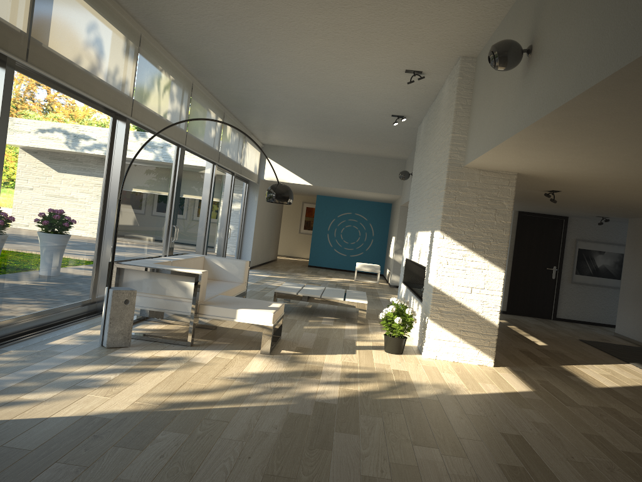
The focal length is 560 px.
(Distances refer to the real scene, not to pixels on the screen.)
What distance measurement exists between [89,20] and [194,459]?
3.88 metres

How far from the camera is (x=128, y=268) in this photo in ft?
16.1

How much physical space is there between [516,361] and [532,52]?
11.8ft

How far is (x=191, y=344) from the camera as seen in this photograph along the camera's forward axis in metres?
4.89

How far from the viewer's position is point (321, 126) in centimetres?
1026

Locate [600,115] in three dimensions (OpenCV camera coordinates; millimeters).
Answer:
(1528, -644, 3035)

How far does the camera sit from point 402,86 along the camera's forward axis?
22.7ft

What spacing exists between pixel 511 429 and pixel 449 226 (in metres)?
2.36

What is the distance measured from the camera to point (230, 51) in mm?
6330

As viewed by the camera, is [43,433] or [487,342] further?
[487,342]

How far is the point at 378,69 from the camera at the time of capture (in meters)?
6.34

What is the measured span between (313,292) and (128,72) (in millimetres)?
3544

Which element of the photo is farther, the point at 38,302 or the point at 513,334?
the point at 513,334

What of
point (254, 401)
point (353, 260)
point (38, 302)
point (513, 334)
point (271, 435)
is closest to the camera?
point (271, 435)

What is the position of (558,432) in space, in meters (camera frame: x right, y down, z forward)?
(1.59, 1.33, 3.71)

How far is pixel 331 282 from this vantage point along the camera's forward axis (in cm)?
1275

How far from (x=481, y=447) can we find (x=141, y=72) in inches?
195

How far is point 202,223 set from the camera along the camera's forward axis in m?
9.35

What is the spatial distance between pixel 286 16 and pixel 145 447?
3.87 meters

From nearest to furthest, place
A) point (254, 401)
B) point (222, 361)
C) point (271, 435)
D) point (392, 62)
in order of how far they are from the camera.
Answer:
point (271, 435), point (254, 401), point (222, 361), point (392, 62)

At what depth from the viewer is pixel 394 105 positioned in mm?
7949

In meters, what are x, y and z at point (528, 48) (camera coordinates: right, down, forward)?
(1.36, -1.21, 3.63)

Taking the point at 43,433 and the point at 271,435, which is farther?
the point at 271,435
